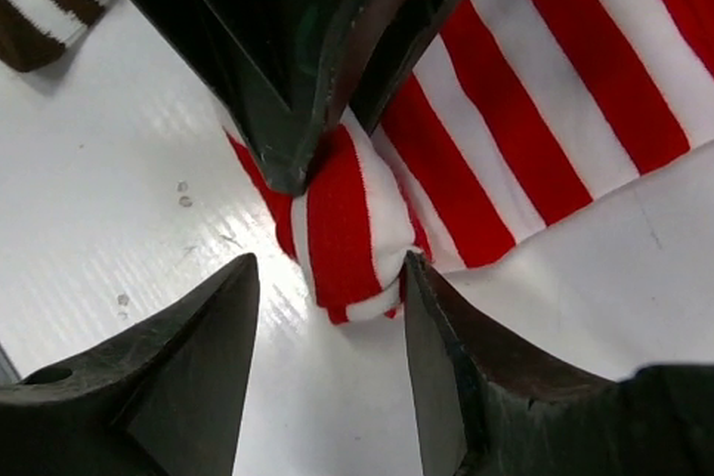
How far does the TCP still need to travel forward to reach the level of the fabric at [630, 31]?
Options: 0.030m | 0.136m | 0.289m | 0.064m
0.064m
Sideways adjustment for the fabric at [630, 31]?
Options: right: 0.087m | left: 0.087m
right: 0.087m
